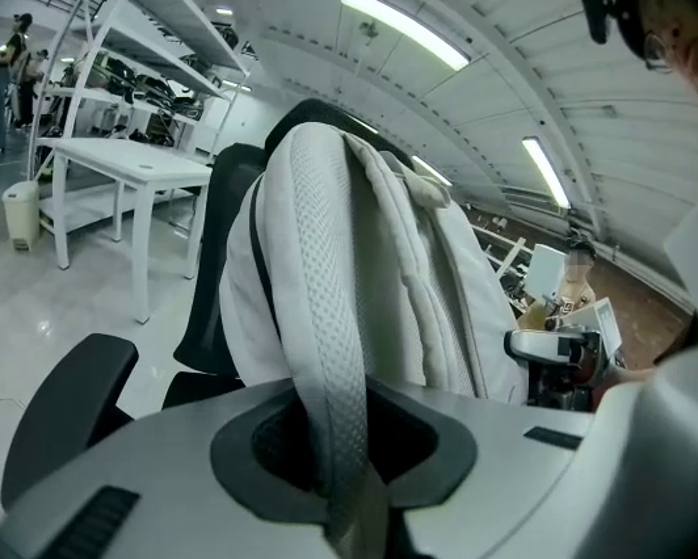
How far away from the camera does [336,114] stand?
0.357 metres

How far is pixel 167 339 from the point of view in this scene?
0.786 meters

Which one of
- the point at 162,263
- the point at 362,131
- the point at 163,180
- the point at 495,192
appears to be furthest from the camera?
the point at 495,192

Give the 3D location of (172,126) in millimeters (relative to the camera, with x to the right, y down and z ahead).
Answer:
(-2758, -2440, 1965)

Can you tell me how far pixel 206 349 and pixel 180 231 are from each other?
1861 millimetres

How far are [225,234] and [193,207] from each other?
256.0cm

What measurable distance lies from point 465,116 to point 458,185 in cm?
251.7

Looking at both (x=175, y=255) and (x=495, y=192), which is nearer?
(x=175, y=255)

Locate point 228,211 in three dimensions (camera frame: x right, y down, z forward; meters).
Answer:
(-0.242, -0.138, 0.350)

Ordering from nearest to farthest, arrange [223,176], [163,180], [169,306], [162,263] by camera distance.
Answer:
1. [223,176]
2. [163,180]
3. [169,306]
4. [162,263]

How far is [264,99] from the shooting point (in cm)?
383.1

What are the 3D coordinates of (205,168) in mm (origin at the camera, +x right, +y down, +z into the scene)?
(-821, -643, 889)

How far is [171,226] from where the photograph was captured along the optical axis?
151.0cm

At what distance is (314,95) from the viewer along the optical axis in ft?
11.866

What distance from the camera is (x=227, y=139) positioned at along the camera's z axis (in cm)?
429.1

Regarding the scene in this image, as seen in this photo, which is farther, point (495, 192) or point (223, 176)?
point (495, 192)

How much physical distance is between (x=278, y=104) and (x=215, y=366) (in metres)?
6.163

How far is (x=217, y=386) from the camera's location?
0.424 metres

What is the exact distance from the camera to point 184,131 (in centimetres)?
176.1

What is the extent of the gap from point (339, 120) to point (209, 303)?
0.487 meters

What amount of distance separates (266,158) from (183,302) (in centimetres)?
117.0

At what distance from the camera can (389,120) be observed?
3478 millimetres
